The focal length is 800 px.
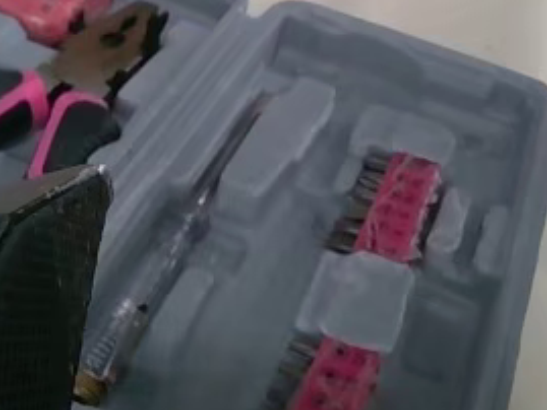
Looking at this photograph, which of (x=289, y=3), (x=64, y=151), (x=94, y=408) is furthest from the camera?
(x=289, y=3)

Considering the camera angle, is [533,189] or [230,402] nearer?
[230,402]

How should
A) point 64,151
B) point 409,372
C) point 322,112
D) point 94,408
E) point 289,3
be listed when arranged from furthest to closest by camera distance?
point 289,3, point 322,112, point 64,151, point 409,372, point 94,408

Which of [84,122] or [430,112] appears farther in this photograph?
[430,112]

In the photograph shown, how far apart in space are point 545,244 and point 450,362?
0.241 feet

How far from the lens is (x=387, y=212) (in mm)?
249

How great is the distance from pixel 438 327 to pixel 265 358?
0.050m

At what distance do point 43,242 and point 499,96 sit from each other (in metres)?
0.248

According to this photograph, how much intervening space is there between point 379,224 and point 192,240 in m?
0.056

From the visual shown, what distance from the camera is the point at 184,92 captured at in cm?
27.4

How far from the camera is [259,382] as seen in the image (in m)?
0.215

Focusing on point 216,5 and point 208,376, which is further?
point 216,5

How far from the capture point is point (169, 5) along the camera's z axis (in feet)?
1.048

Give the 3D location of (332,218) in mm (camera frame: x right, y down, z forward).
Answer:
(18, 3, 254)

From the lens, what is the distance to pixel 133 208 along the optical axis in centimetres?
23.6

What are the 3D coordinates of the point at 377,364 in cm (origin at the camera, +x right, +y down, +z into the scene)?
(2.7, 4.1, 21.4)

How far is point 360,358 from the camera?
0.214m

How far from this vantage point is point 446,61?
30.1 centimetres

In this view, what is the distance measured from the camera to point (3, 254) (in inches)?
2.82

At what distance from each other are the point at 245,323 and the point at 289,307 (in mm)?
14

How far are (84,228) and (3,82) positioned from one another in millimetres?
189

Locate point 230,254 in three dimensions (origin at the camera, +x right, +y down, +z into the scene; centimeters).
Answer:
(-1.2, 1.4, 24.1)

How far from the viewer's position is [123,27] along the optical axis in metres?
0.295
